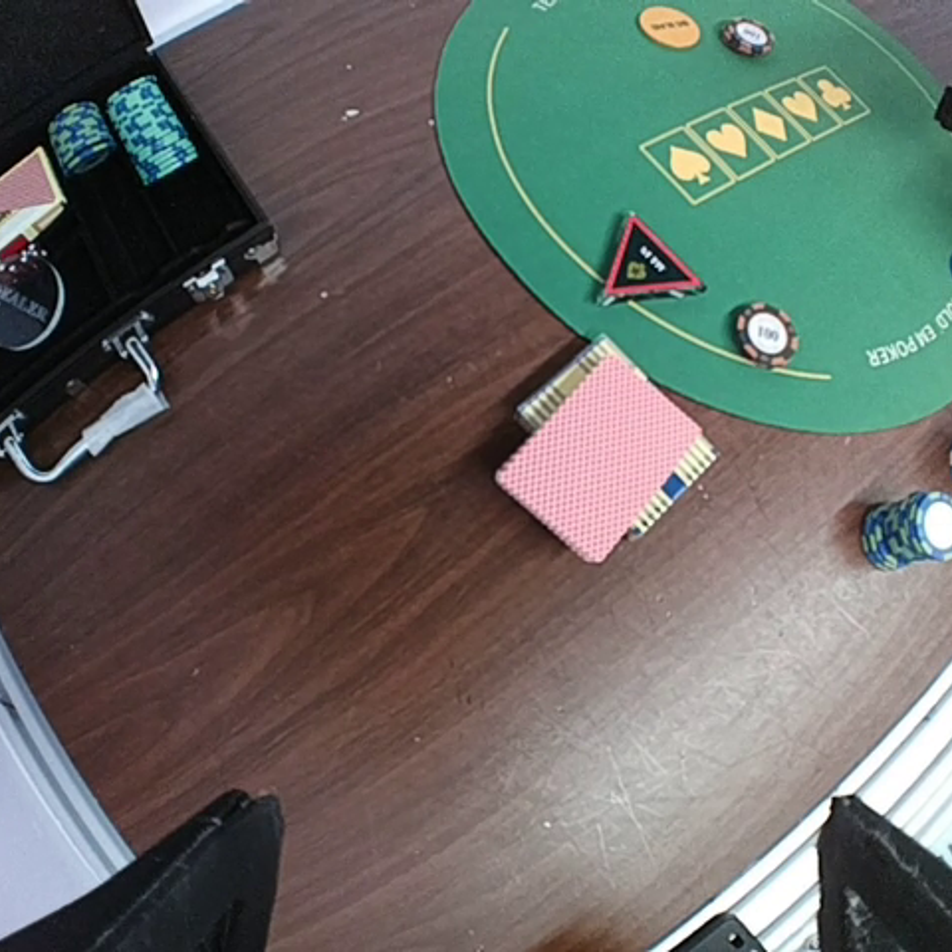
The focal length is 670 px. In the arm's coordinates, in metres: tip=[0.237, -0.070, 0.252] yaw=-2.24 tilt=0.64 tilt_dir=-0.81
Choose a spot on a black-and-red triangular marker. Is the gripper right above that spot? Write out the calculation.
Black-and-red triangular marker: pixel (643, 272)
Spot straight below the gripper: (489, 698)
Offset right in the picture ≈ 0.083 m
Offset up in the picture ≈ 0.239 m
Picture right, in the arm's axes = (cos(yaw), sin(yaw)) = (cos(-2.24), sin(-2.24)) = (-0.620, -0.784)
Picture up, in the arm's axes = (-sin(yaw), cos(yaw)) = (0.784, -0.620)
Move = offset right · picture right + offset up · picture up = 0.083 · (-0.620, -0.784) + 0.239 · (0.784, -0.620) = (0.136, -0.213) m
New position = tip + move = (0.237, -0.070) + (0.136, -0.213) = (0.373, -0.283) m
Length of the move = √(0.136² + (-0.213)²) = 0.253 m
Lined up (within 0.02 m)? 0.253 ≥ 0.02, so no
